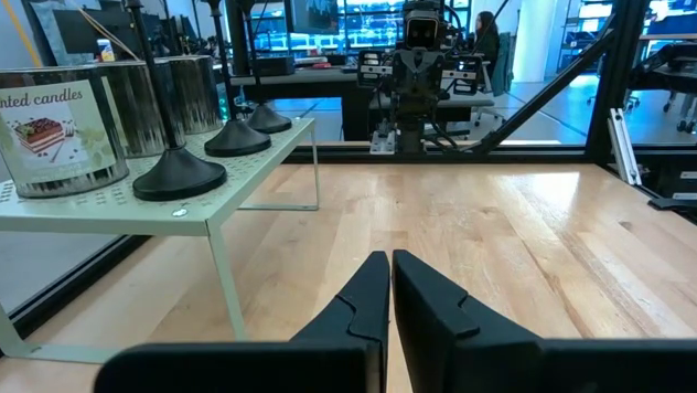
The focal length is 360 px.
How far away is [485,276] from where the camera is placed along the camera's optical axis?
0.38 meters

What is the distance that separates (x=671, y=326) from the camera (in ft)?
1.00

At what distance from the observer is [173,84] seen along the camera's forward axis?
41.0 centimetres

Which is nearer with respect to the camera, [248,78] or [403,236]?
[403,236]

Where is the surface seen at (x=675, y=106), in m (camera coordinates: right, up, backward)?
(3.864, 1.061, -4.144)

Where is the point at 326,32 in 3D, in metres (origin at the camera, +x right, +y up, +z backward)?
(-0.068, 0.519, -1.135)

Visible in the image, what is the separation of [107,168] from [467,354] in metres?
0.31

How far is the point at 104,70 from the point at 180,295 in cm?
22.5

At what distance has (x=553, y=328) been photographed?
1.010 ft

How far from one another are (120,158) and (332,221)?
0.28 metres

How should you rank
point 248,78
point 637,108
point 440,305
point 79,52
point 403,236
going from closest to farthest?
1. point 440,305
2. point 403,236
3. point 248,78
4. point 79,52
5. point 637,108

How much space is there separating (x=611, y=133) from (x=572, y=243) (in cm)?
33.9

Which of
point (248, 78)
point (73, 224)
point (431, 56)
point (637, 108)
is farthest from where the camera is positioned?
point (637, 108)

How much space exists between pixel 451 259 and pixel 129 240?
40.5 cm

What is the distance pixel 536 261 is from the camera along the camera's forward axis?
1.315ft

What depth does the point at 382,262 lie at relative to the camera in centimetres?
9.5

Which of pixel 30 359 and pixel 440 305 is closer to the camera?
pixel 440 305

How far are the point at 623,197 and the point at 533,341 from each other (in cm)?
65.3

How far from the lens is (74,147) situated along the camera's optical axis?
258mm

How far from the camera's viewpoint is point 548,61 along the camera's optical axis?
4032 mm

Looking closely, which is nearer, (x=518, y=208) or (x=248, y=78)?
(x=518, y=208)

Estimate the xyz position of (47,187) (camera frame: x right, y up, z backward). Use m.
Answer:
(-0.219, 0.007, -0.260)

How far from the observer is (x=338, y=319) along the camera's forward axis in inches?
2.54
